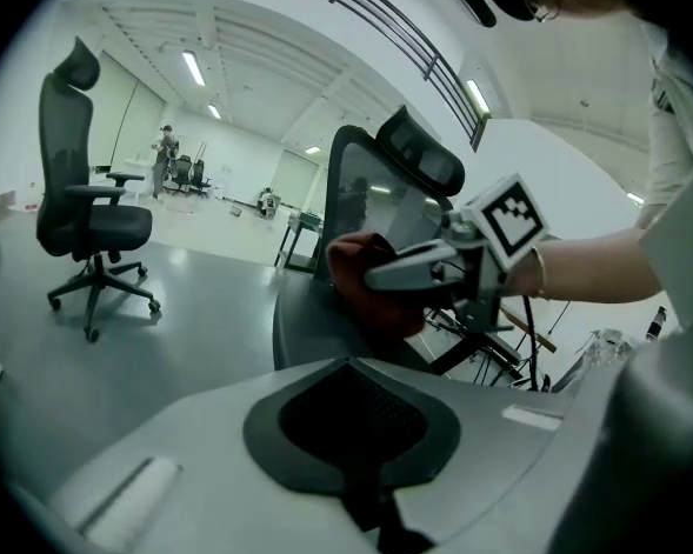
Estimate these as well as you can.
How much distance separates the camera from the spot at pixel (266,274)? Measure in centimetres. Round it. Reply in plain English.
Roughly 163 centimeters.

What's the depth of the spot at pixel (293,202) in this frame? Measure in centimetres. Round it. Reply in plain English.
Close to 571 centimeters.

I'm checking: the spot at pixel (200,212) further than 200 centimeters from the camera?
Yes.

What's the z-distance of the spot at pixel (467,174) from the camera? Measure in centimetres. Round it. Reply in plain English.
244 centimeters.

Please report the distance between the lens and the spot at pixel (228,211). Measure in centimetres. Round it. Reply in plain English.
Maybe 406 centimeters.

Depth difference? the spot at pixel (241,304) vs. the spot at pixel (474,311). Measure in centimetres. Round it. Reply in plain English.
96 centimeters.

